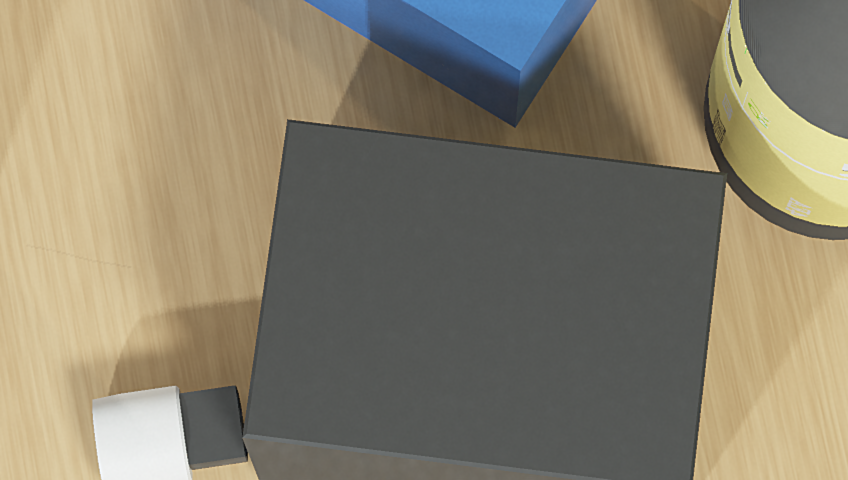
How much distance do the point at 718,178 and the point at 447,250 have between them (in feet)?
0.191

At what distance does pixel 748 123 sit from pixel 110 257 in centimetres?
15.2

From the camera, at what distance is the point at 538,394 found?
67.2 cm

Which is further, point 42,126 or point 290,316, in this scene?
point 42,126

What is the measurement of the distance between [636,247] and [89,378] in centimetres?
13.8

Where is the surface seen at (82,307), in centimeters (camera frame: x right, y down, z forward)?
(-7.8, 1.5, 74.4)

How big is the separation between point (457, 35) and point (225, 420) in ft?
0.326

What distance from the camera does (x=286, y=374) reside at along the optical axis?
673 millimetres

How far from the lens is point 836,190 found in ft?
2.296

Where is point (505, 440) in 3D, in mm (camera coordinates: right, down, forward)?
(17, 41, 670)

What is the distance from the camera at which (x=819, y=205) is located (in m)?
0.716

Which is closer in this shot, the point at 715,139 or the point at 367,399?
the point at 367,399

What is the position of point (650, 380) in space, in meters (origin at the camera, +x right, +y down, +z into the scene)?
(0.046, 0.029, 0.672)

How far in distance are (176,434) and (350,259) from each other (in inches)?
2.70

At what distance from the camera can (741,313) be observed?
0.743 metres

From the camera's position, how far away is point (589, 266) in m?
0.678

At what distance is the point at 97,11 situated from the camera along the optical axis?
29.88 inches

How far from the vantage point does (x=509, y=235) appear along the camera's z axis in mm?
679

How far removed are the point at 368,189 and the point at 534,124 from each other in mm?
82

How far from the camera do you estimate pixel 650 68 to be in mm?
755
